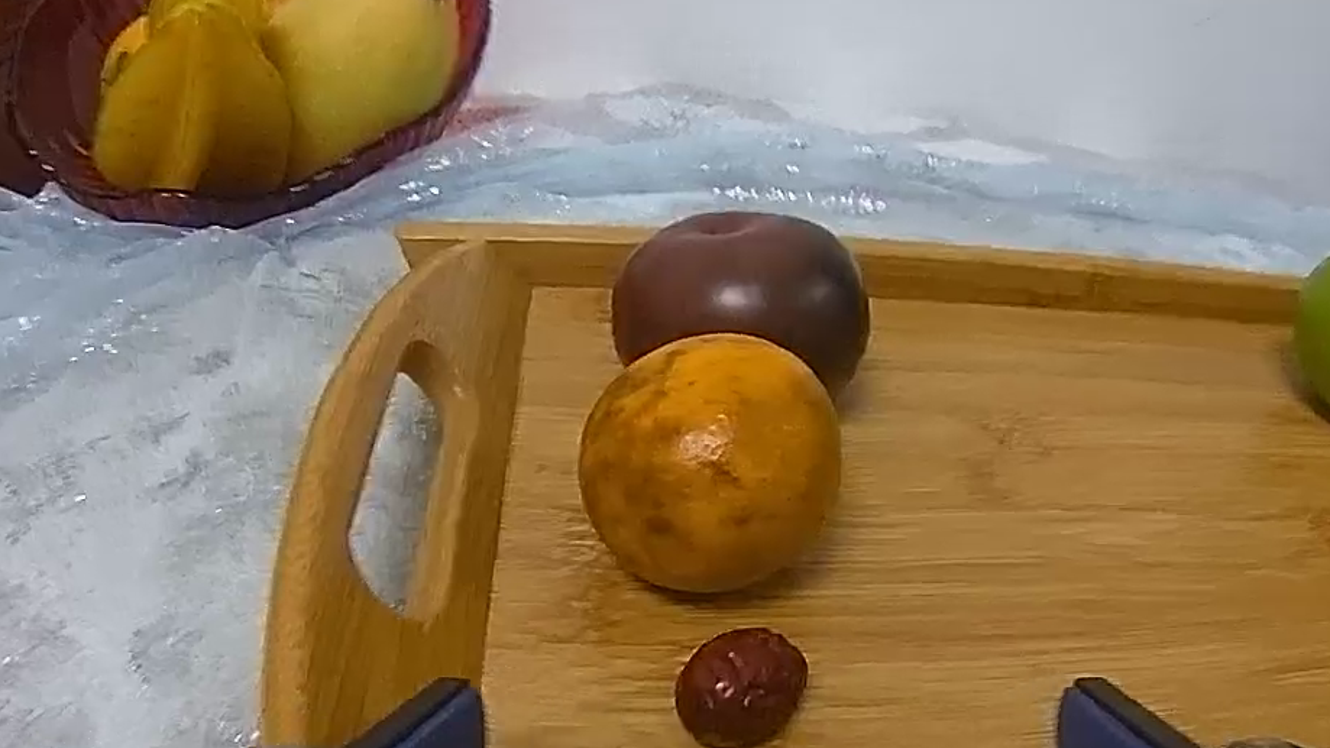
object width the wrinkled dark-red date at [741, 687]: 2.4 centimeters
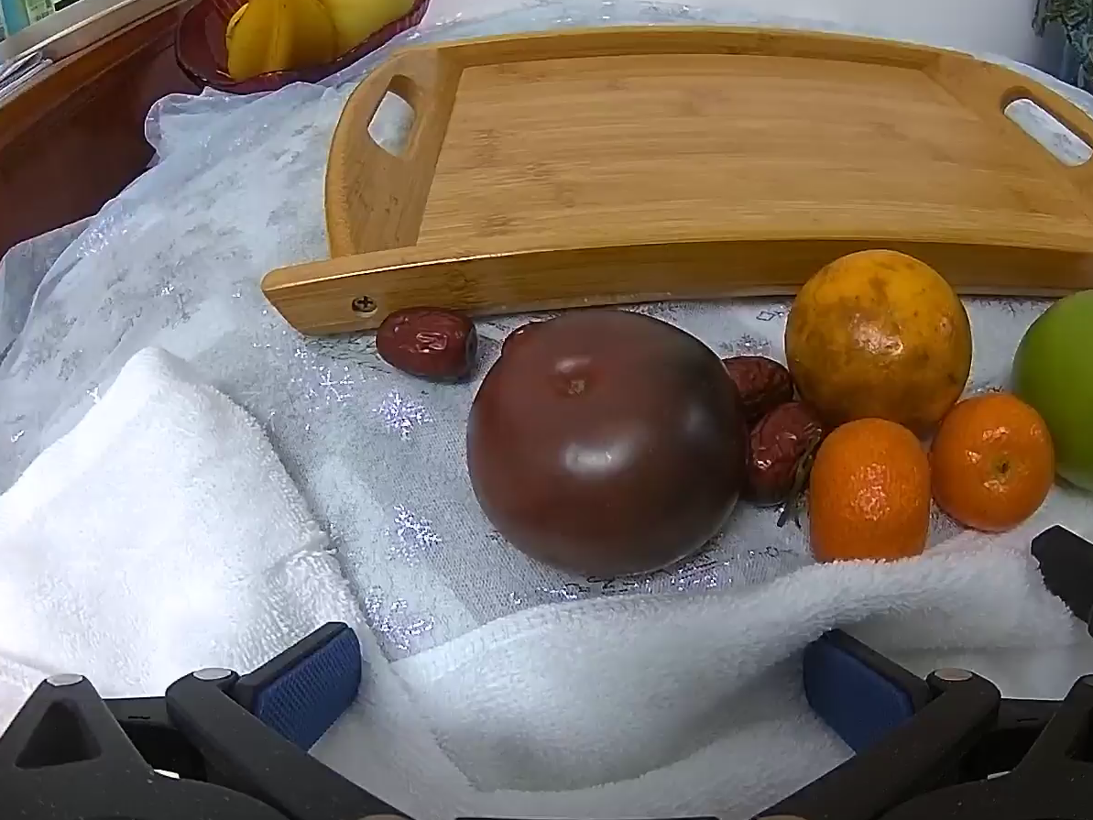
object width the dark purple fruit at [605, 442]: 6.3 centimeters
